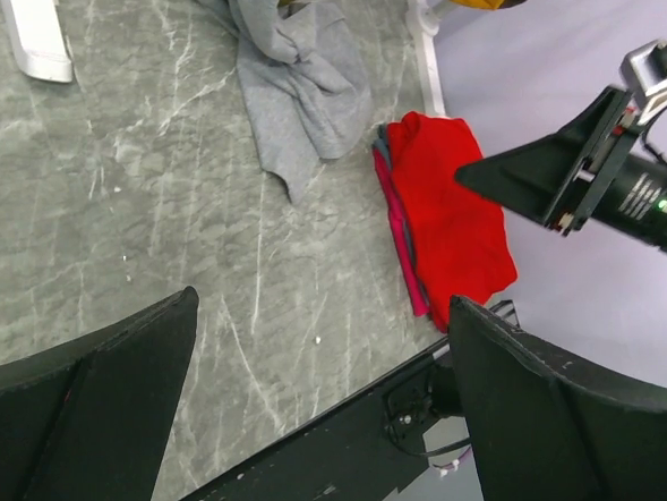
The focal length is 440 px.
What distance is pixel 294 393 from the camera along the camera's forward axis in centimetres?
44.7

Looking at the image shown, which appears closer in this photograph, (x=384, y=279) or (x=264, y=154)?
(x=264, y=154)

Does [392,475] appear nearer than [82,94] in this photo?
No

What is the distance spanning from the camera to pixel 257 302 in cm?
43.5

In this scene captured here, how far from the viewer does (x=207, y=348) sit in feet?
1.286

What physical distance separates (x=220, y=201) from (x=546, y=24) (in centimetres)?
58.9

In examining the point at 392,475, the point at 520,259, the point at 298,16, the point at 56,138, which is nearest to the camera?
the point at 56,138

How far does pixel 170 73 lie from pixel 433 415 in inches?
19.65

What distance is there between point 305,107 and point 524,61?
0.425 m

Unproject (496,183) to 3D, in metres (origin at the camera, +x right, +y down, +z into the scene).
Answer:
(0.123, -0.051, 0.332)

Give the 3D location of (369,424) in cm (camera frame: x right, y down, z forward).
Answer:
(4.1, 19.8, 50.2)

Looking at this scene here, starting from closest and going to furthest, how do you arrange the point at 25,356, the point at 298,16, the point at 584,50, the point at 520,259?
the point at 25,356 < the point at 298,16 < the point at 584,50 < the point at 520,259

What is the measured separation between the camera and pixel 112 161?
0.365 meters

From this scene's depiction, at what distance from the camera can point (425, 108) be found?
2.356ft

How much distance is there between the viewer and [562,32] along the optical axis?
0.664 metres

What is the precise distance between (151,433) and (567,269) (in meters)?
0.746

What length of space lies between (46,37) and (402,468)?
54.6 cm

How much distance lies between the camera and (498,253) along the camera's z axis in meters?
0.679

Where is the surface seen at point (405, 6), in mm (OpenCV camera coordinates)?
(122, -411, 739)

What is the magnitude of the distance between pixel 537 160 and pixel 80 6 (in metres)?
0.389

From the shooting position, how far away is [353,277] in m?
0.535

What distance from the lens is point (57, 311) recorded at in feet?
1.048
